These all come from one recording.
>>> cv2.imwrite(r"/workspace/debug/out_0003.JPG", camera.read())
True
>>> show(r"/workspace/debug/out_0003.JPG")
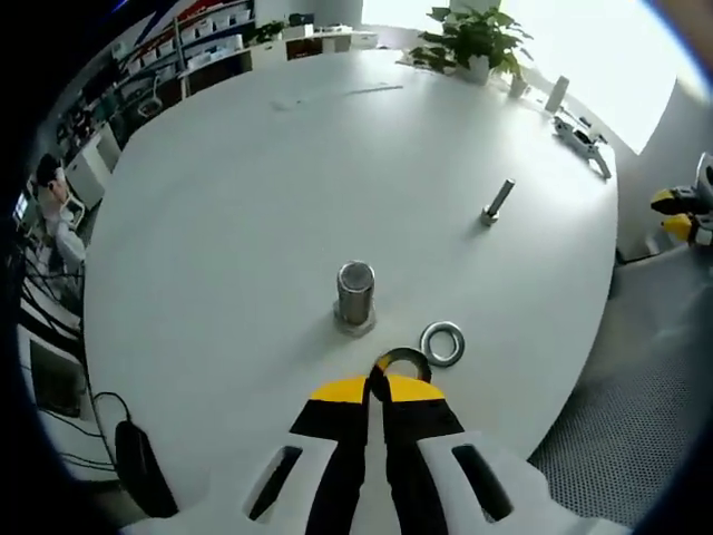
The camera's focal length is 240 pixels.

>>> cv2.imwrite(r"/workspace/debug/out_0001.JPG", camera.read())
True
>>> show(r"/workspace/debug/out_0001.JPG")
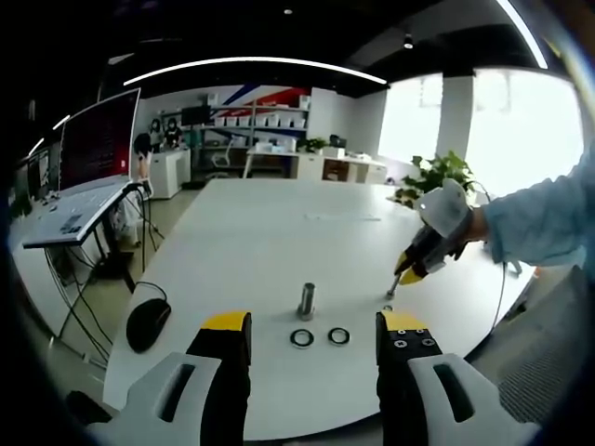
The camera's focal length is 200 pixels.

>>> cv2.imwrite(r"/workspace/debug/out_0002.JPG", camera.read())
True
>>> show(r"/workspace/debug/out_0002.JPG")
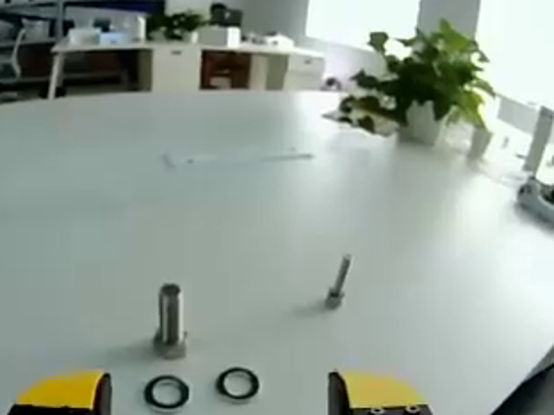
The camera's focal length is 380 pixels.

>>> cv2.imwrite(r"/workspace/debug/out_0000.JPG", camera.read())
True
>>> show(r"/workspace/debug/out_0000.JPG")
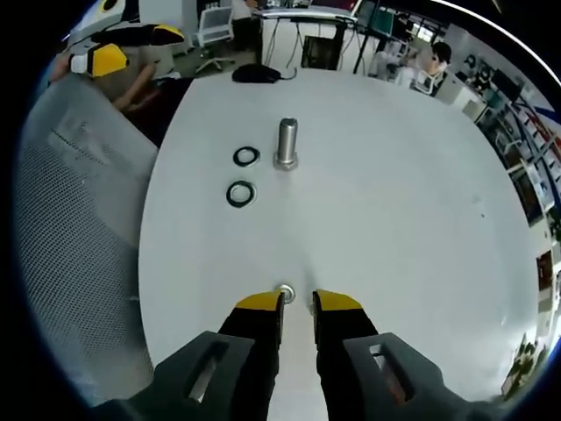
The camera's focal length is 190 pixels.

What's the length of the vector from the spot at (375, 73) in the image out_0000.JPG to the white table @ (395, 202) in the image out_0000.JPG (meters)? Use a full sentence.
The estimated distance from the white table @ (395, 202) in the image out_0000.JPG to the spot at (375, 73) in the image out_0000.JPG is 2.327 metres.

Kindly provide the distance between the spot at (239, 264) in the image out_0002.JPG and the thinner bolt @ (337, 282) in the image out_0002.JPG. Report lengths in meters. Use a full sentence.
From the spot at (239, 264) in the image out_0002.JPG to the thinner bolt @ (337, 282) in the image out_0002.JPG it is 0.117 metres.

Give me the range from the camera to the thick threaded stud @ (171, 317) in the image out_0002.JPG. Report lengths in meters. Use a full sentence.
The camera sees the thick threaded stud @ (171, 317) in the image out_0002.JPG at a depth of 0.276 metres.

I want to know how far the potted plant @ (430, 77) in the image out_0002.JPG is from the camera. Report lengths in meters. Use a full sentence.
The potted plant @ (430, 77) in the image out_0002.JPG has a depth from the camera of 0.911 metres.

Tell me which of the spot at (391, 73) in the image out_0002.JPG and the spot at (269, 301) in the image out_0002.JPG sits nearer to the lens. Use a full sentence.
Looking at the spot at (391, 73) in the image out_0002.JPG and the spot at (269, 301) in the image out_0002.JPG, the camera sits closer to the spot at (269, 301) in the image out_0002.JPG.

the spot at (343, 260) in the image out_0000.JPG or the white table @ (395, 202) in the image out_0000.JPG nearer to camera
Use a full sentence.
For the spot at (343, 260) in the image out_0000.JPG versus the white table @ (395, 202) in the image out_0000.JPG, closer to the camera is the spot at (343, 260) in the image out_0000.JPG.

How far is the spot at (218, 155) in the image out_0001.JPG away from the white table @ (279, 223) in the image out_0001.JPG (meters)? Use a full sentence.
Between the spot at (218, 155) in the image out_0001.JPG and the white table @ (279, 223) in the image out_0001.JPG, the distance is 4.422 metres.

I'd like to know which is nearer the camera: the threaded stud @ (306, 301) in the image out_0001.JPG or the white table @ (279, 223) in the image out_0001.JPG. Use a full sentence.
Of the threaded stud @ (306, 301) in the image out_0001.JPG and the white table @ (279, 223) in the image out_0001.JPG, the shallower in depth is the threaded stud.

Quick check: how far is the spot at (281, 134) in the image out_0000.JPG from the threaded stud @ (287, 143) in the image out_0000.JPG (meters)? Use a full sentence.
The actual distance between the spot at (281, 134) in the image out_0000.JPG and the threaded stud @ (287, 143) in the image out_0000.JPG is close to 0.012 metres.

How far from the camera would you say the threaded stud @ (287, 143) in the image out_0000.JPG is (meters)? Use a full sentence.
The camera is separated from the threaded stud @ (287, 143) in the image out_0000.JPG by 0.190 metres.

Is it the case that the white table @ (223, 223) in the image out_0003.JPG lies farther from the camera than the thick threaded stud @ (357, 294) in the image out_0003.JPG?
Yes

